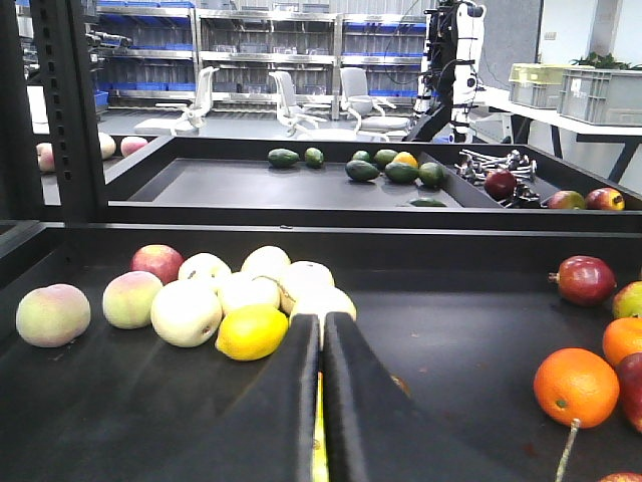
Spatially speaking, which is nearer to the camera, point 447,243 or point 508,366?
point 508,366

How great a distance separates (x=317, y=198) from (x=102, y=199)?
51.2 centimetres

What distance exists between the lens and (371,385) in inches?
3.34

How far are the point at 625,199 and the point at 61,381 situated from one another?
1118mm

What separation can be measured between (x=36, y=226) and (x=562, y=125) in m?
2.173

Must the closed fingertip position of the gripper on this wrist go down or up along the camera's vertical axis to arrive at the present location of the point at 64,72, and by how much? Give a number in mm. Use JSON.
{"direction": "up", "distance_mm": 268}

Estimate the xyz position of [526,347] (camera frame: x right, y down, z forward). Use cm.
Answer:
(27.1, 16.0, 65.5)

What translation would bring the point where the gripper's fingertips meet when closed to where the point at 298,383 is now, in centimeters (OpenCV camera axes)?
(-0.4, -0.3, -3.6)

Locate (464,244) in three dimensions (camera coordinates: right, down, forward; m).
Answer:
(0.251, 0.032, 0.856)

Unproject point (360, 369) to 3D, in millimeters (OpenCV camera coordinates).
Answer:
(8, 26, 90)

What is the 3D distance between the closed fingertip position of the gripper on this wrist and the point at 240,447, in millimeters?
56

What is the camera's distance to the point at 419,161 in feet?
5.184

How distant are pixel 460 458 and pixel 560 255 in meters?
0.893

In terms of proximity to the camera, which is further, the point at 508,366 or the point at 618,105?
the point at 618,105

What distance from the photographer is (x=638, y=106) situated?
215.6 cm

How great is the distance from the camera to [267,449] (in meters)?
0.065

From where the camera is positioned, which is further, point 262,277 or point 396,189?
point 396,189

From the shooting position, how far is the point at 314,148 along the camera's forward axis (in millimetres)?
1616

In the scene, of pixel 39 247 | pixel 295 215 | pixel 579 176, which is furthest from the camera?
pixel 579 176

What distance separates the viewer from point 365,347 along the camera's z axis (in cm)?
9.8

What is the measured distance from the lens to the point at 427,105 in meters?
2.765

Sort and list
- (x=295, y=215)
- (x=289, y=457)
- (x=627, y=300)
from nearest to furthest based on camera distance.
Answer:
(x=289, y=457) < (x=627, y=300) < (x=295, y=215)

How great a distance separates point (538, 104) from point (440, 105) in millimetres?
569

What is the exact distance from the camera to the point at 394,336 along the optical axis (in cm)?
66.8

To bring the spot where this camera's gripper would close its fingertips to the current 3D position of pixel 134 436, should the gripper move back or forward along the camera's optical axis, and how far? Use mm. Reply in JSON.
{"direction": "forward", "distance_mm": 372}

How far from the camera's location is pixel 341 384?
87 millimetres

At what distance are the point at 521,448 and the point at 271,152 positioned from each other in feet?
3.880
